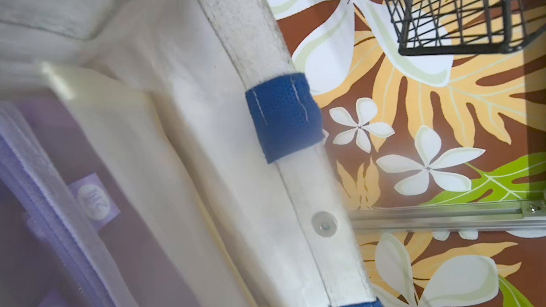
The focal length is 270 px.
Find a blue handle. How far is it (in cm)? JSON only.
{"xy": [281, 116], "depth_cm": 14.2}
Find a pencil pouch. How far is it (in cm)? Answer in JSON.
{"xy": [64, 206], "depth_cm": 9.1}
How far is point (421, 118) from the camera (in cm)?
37.2
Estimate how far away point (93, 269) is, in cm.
9.4
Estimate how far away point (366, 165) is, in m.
0.473
